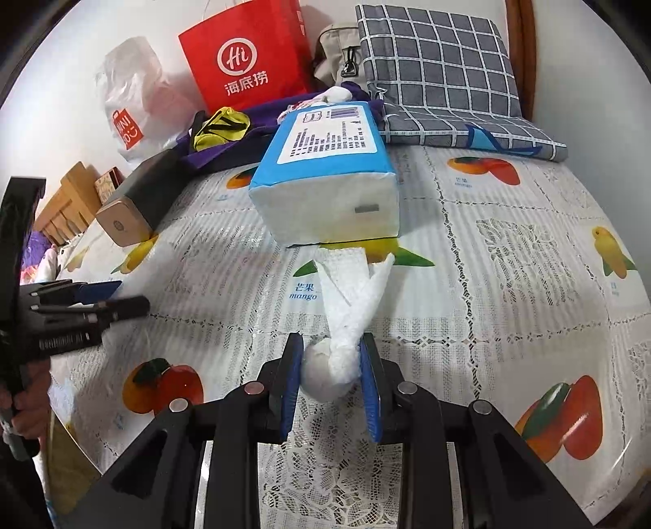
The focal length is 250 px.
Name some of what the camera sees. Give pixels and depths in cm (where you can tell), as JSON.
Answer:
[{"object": "red bag", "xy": [244, 57]}, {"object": "tissue pack", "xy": [325, 171], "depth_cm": 13.4}, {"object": "twisted tissue", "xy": [346, 309], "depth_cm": 13.0}]

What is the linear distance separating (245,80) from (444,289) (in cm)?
50.4

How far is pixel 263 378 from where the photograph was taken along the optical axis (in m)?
0.082

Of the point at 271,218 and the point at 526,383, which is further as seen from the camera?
the point at 271,218

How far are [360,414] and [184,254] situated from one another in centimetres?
19.7

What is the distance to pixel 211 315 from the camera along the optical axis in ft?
0.509

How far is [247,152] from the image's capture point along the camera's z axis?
0.897ft

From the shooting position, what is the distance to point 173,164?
10.41 inches

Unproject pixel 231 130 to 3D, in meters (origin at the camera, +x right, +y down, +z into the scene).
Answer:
(-0.156, -0.230, 0.325)

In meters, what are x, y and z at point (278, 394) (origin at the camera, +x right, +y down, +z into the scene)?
(-0.016, 0.037, 0.071)

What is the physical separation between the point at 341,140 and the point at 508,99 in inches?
14.54

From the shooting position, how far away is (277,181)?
0.137m

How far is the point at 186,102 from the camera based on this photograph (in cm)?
38.7

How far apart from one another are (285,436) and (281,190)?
0.412ft

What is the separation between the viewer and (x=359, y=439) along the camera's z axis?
0.098m

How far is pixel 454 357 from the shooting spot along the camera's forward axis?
4.44 inches

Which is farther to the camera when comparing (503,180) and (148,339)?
(503,180)

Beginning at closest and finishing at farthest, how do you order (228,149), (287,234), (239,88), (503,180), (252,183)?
(252,183)
(287,234)
(503,180)
(228,149)
(239,88)
